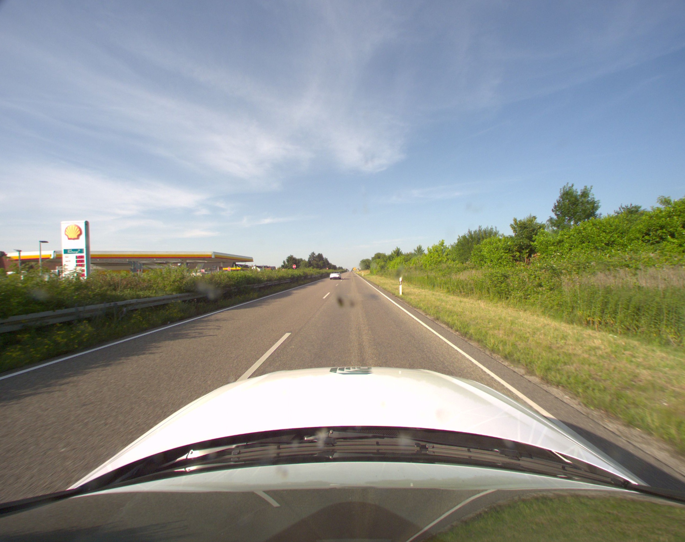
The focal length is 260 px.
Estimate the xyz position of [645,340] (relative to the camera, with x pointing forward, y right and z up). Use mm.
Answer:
(6215, 7226, -1693)

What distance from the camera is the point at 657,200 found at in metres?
19.2

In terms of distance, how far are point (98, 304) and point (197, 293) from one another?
391cm

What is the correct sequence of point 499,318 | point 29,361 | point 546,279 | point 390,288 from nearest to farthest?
1. point 29,361
2. point 499,318
3. point 546,279
4. point 390,288

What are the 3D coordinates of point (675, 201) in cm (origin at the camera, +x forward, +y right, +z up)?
(1562, 1999, 409)

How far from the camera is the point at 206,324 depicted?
762 centimetres

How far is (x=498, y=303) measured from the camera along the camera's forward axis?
41.0 feet

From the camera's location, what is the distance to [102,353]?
491 centimetres

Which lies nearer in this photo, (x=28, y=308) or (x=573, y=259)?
(x=28, y=308)

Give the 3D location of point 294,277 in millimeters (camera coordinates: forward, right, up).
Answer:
(27129, -5595, -824)

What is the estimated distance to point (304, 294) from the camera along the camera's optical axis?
55.4 feet

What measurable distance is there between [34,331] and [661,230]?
2701 centimetres

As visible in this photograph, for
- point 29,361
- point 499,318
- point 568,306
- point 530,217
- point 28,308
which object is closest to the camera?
point 29,361

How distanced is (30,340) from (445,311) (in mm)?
10526

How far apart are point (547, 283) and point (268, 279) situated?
17117 mm

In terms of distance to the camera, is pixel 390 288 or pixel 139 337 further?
pixel 390 288

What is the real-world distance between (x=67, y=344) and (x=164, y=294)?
3919mm

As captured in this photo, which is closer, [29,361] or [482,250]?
[29,361]

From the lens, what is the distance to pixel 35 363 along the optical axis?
4.50 meters

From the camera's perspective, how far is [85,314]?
6150mm

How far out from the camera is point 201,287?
34.3 ft

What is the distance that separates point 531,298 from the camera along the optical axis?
11048 millimetres

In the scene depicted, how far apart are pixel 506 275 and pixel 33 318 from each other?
60.6 ft
